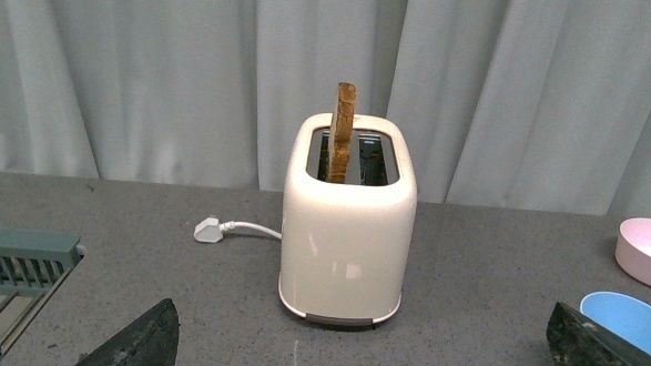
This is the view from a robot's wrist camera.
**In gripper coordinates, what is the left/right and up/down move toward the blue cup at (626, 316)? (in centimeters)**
27.5cm to the right; 20.2cm down

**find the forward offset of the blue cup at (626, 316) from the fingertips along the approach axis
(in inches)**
approximately 9.2in

